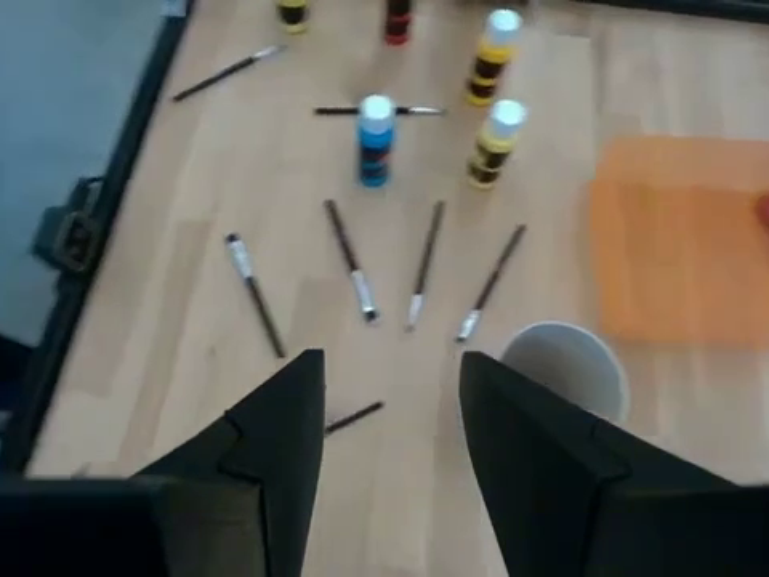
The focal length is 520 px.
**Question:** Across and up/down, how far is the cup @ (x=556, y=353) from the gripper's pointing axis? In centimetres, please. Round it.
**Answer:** right by 14 / down by 12

